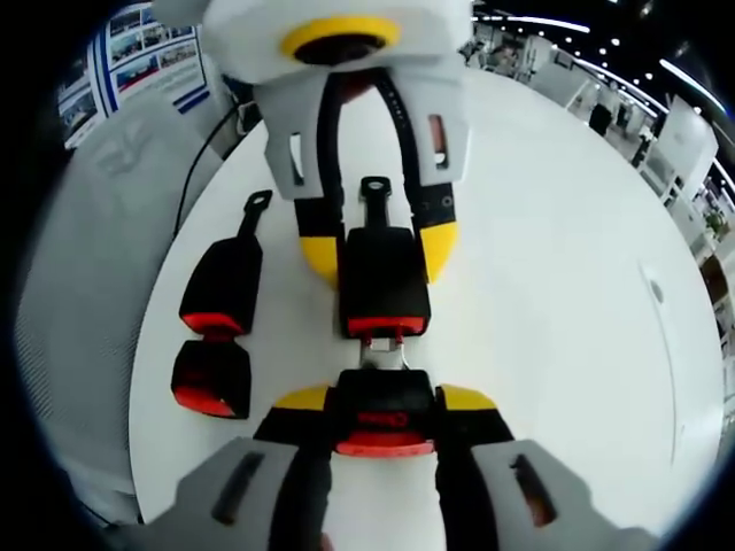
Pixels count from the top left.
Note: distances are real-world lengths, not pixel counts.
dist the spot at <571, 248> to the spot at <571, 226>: 4.0 cm
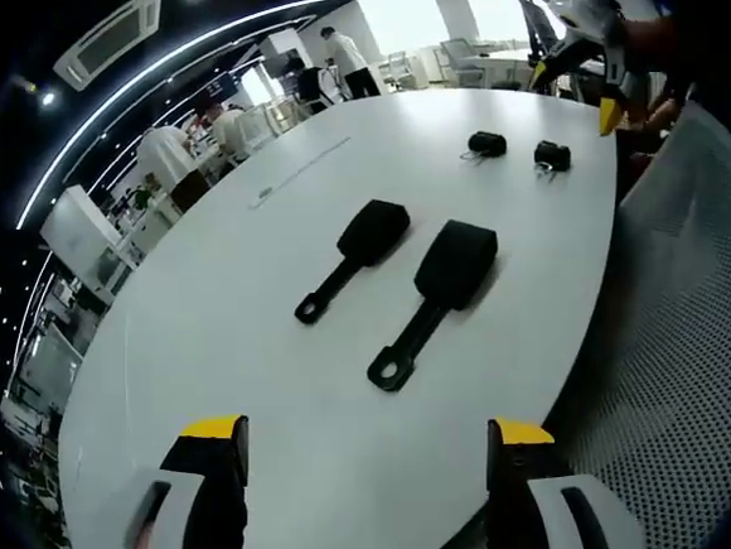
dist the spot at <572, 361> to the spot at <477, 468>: 10.2 cm
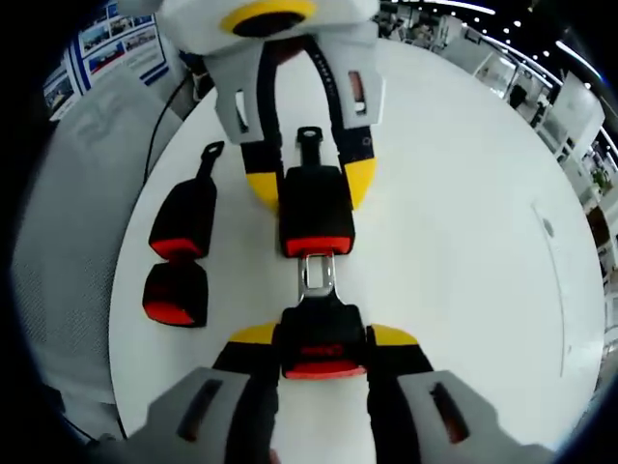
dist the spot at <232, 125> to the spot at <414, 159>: 19.3 cm
